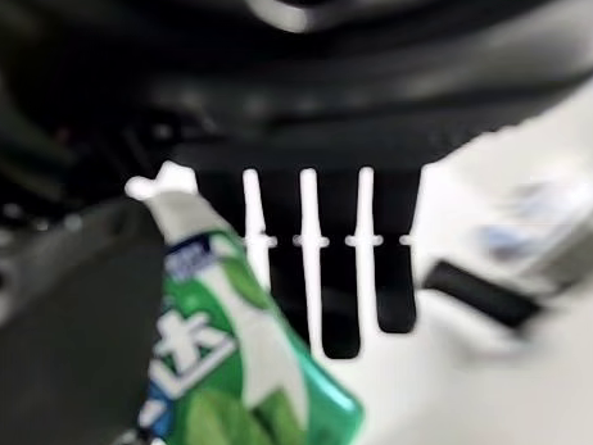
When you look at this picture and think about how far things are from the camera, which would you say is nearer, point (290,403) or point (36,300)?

Point (36,300).

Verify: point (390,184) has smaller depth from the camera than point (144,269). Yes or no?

No.

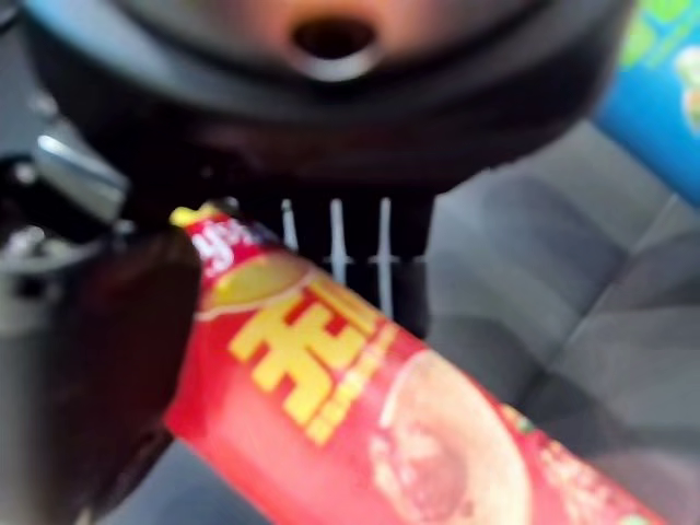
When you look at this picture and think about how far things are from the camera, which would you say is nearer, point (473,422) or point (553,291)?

Point (473,422).

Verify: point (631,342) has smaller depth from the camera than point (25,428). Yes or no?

No.

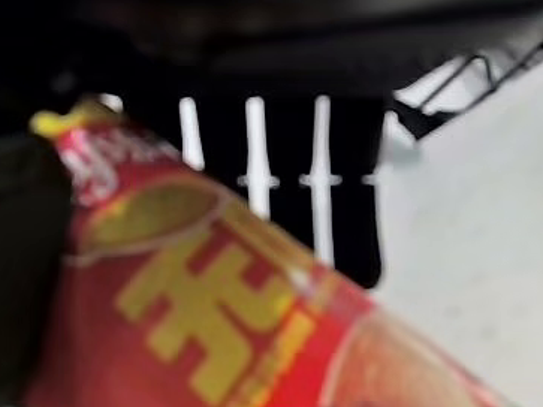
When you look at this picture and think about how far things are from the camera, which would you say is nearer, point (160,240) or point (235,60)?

Point (235,60).

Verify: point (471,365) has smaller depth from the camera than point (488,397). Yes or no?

No.

